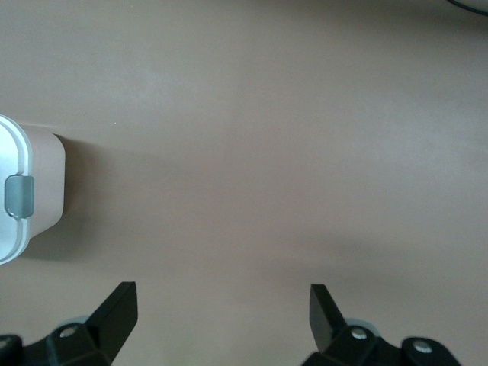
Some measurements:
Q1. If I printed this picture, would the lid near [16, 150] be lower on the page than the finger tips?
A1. no

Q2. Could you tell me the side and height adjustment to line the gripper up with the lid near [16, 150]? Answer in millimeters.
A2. 327 millimetres left / 78 millimetres up

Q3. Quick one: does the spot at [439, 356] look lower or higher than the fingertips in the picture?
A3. lower

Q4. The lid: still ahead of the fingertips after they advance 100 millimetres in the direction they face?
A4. yes

